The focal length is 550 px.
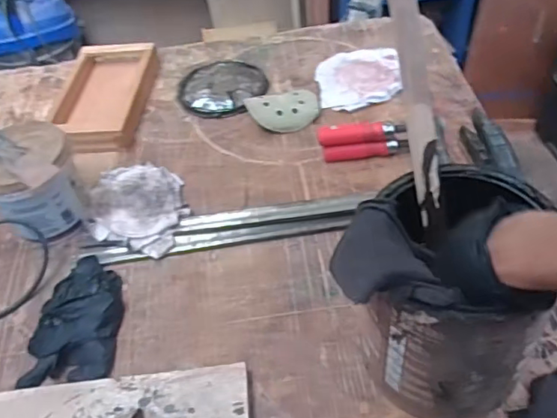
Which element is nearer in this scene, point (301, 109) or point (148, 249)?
point (148, 249)

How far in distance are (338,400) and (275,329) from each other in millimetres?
108

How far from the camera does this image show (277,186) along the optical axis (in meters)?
0.779

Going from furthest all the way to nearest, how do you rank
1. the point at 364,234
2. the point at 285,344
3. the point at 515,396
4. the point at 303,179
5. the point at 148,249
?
the point at 303,179
the point at 148,249
the point at 285,344
the point at 515,396
the point at 364,234

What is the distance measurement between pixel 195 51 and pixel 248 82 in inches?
6.76

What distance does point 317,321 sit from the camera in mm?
631

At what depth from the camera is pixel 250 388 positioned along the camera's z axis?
587 millimetres

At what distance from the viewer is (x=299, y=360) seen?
603 mm

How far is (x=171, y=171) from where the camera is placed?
81.6 cm

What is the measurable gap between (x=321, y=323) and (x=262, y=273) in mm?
104

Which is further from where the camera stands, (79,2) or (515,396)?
(79,2)

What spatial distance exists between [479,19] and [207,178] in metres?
1.491

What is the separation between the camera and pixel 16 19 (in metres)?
1.743

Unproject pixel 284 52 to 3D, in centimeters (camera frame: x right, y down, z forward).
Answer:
(1.2, -28.8, 100.4)

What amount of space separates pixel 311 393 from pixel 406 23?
37.5cm

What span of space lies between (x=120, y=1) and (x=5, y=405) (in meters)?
2.046

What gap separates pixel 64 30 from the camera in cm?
186.5

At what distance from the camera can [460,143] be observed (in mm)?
801

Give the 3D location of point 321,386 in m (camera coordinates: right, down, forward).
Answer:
(0.045, 0.186, 0.580)

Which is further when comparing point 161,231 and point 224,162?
point 224,162

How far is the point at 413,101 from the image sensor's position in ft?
1.575

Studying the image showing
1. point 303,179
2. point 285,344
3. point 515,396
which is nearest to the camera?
point 515,396

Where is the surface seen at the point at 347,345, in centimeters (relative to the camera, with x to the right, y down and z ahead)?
(7.5, 15.0, 60.6)
